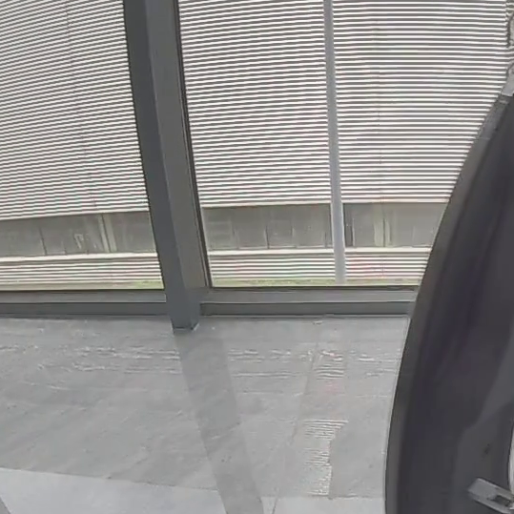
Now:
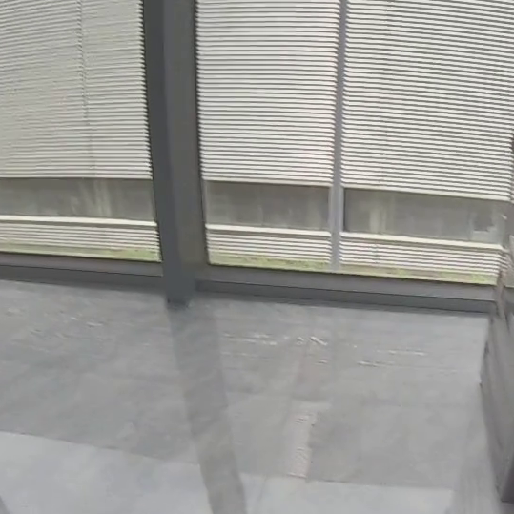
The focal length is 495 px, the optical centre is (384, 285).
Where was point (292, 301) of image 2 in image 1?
[296, 317]
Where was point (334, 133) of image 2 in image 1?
[330, 150]
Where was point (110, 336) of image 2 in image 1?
[119, 364]
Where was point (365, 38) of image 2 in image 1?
[353, 53]
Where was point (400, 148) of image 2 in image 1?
[398, 160]
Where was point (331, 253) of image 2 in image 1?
[336, 268]
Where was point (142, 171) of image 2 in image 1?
[141, 202]
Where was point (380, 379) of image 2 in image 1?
[388, 386]
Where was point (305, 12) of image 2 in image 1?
[291, 33]
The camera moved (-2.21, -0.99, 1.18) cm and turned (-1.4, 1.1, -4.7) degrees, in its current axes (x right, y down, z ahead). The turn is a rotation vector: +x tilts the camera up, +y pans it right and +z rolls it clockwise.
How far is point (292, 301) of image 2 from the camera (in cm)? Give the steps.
In image 1: (296, 317)
Lens distortion: small
With the camera's turn undone = (296, 317) rotated by (1.4, -1.1, 4.7) degrees = (284, 297)
Parallax in x = 284 - 292 = -8 px, too small to triangulate
Depth: about 137.5 cm
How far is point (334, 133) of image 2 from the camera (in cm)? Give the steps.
In image 1: (330, 150)
Lens distortion: small
With the camera's turn undone = (330, 150) rotated by (1.4, -1.1, 4.7) degrees = (332, 132)
Parallax in x = 332 - 334 = -2 px, too small to triangulate
Depth: about 125.4 cm
